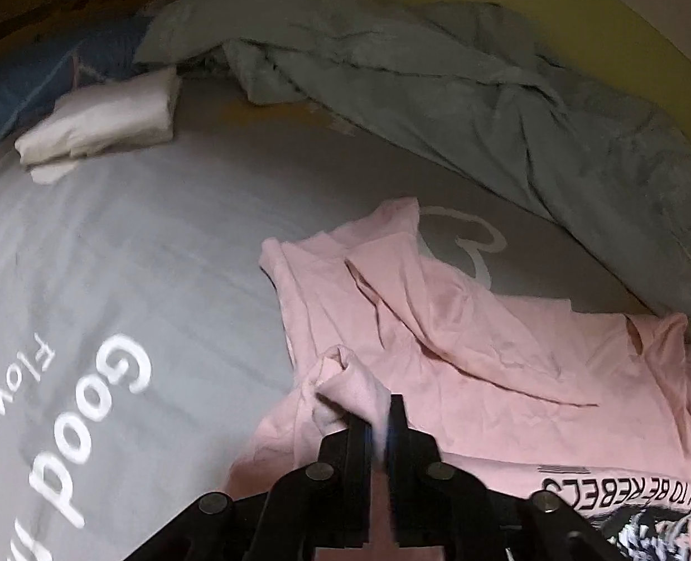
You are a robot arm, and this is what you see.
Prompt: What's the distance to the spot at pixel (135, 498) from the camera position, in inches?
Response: About 4.1 in

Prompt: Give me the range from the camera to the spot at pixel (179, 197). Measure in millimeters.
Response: About 242 mm

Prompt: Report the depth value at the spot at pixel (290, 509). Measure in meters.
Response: About 0.061 m

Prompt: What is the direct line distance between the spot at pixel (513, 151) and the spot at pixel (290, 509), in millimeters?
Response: About 472 mm

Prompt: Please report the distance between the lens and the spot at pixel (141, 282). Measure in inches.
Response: About 7.1 in

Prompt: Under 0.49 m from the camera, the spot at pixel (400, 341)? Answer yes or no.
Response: Yes

